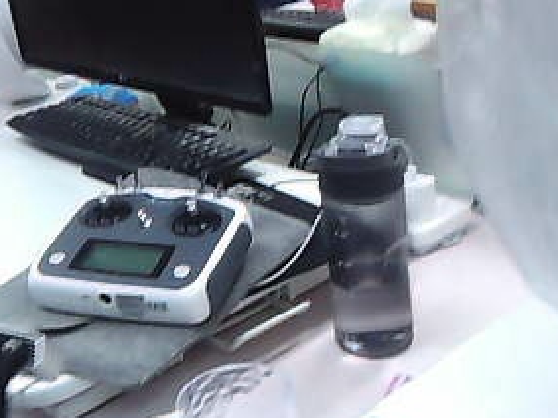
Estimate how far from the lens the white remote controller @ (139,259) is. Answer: 0.751 metres
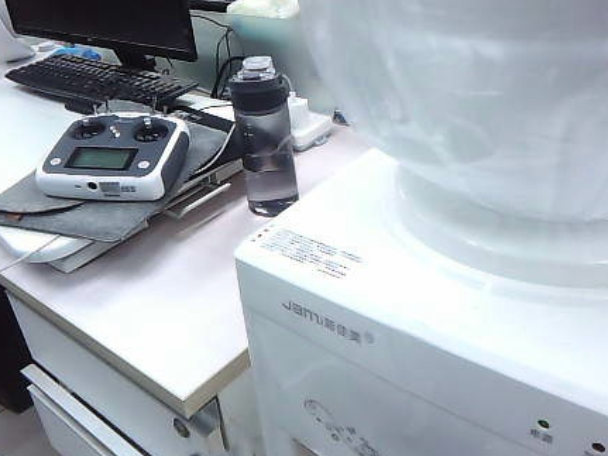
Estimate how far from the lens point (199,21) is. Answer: 1.228 metres
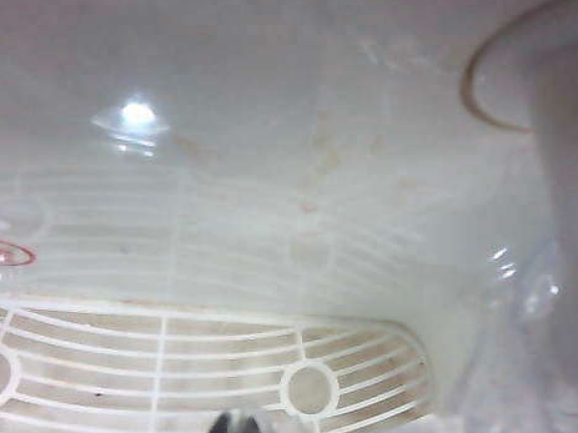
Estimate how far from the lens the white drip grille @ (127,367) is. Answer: 0.220 metres
